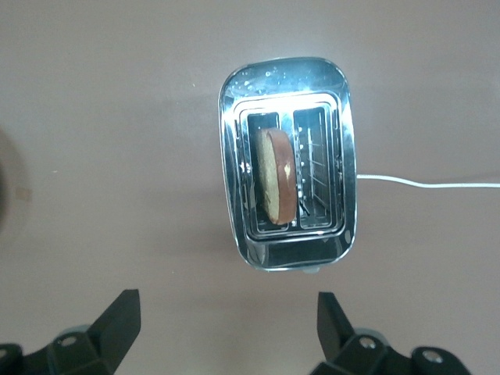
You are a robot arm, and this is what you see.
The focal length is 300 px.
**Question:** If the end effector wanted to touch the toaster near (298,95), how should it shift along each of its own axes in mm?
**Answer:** Right: 64 millimeters, up: 143 millimeters and forward: 191 millimeters.

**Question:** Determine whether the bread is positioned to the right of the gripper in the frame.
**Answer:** Yes.

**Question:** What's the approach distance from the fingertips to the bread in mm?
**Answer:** 147 millimeters.

